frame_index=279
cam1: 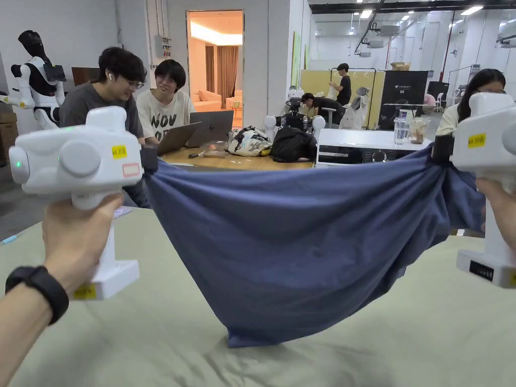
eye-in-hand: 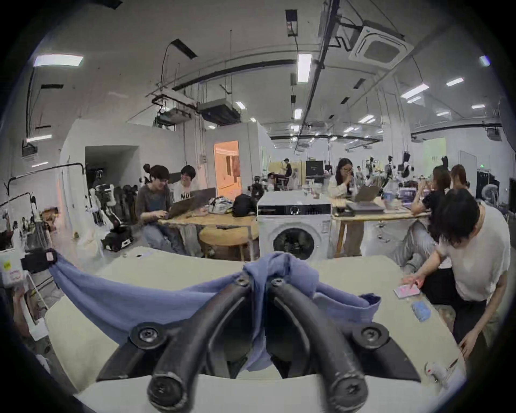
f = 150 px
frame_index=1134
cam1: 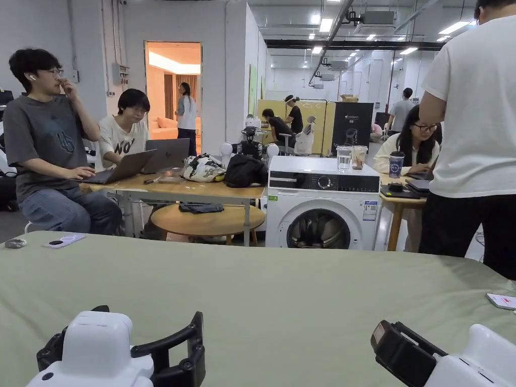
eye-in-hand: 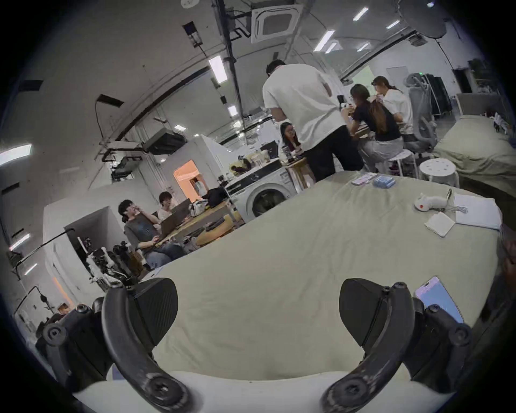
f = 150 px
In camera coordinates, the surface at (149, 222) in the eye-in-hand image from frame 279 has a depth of 1.49 m.
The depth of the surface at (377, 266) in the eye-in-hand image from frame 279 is 0.67 m.
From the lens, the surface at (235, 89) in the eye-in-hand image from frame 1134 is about 4.55 m away.
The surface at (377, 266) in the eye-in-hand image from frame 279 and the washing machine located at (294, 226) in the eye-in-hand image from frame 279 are 0.68 m apart.
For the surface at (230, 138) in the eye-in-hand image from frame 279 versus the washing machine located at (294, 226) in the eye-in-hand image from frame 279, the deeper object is the surface at (230, 138) in the eye-in-hand image from frame 279.
